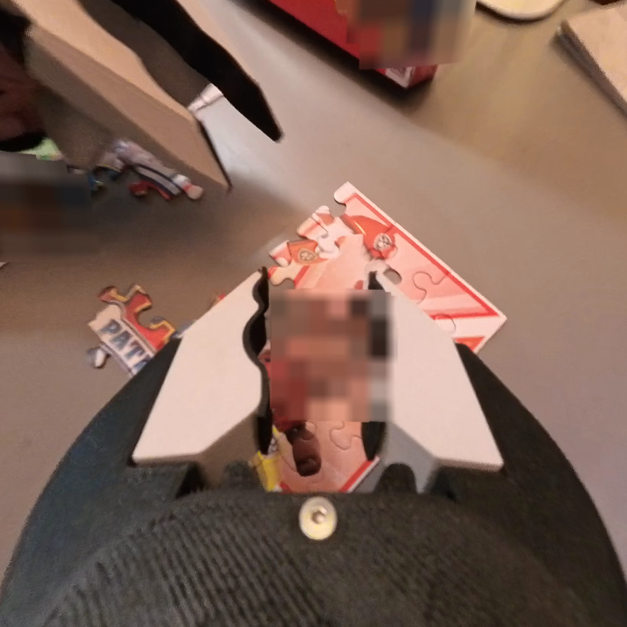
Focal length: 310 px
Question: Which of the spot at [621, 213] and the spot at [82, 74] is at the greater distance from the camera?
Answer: The spot at [621, 213]

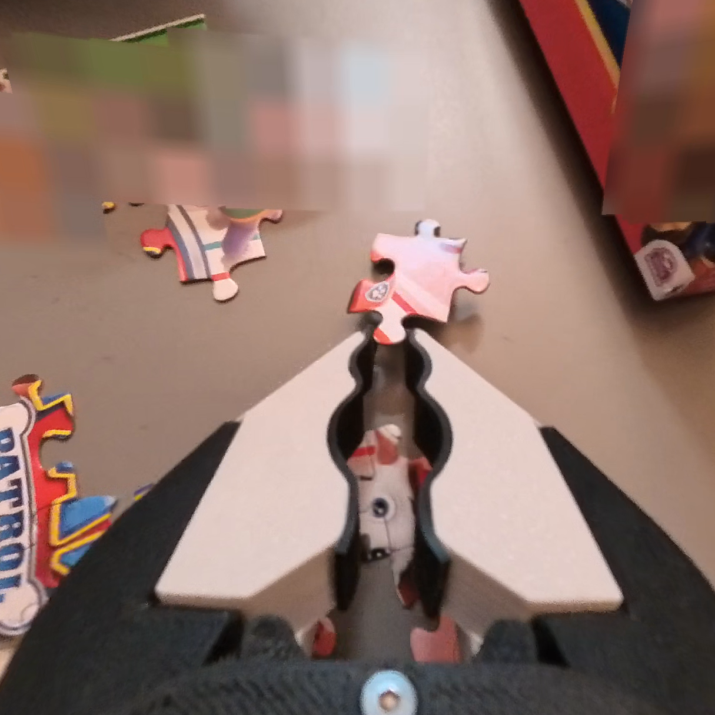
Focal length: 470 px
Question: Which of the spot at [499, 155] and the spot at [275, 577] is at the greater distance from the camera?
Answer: The spot at [499, 155]

